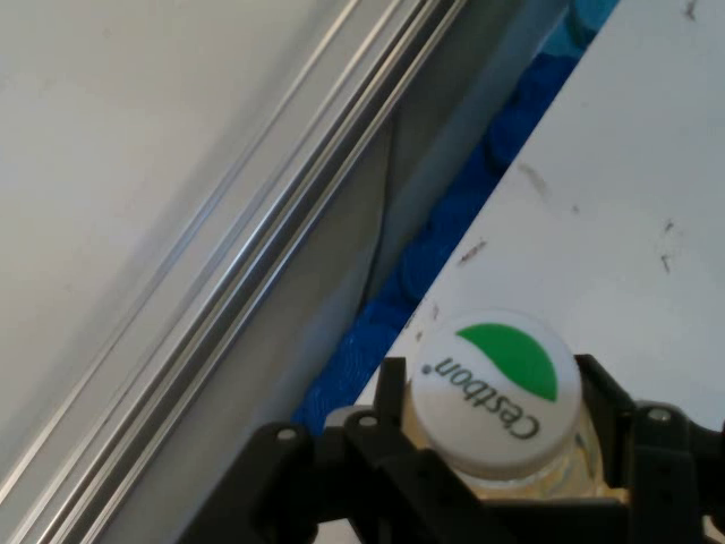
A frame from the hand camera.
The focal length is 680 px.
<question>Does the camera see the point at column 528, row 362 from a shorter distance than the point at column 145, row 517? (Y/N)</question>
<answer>Y</answer>
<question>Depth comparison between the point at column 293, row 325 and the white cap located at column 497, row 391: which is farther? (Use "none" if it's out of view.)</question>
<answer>the point at column 293, row 325</answer>
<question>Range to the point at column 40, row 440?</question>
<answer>47.6 cm</answer>
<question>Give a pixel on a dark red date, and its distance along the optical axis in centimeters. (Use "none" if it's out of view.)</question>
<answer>none</answer>
